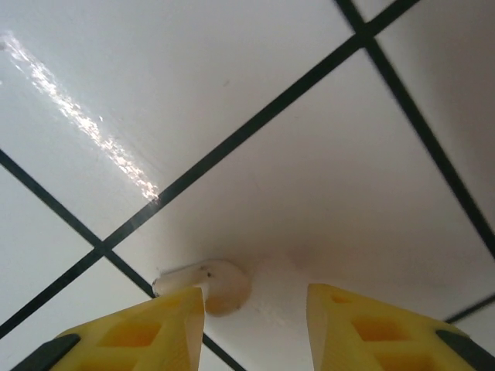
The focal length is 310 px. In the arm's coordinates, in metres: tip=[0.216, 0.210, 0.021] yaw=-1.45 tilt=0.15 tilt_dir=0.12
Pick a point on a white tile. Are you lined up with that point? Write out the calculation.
White tile: at (121, 92)
Where the gripper would land: (253, 279)
Error right in the image: about -0.036 m
Error up in the image: about 0.062 m
Image right, in the arm's axes = (cos(yaw), sin(yaw)) = (cos(-1.45), sin(-1.45)) = (0.121, -0.993)
Image up, in the arm's axes = (-sin(yaw), cos(yaw)) = (0.993, 0.121)
Move = error right * image right + error up * image up = -0.036 * (0.121, -0.993) + 0.062 * (0.993, 0.121) = (0.057, 0.043) m
New position = tip + move = (0.216, 0.210) + (0.057, 0.043) = (0.273, 0.253) m
Length of the move = sqrt(0.057^2 + 0.043^2) = 0.071 m
Lined up (within 0.02 m)? 0.071 >= 0.02, so no
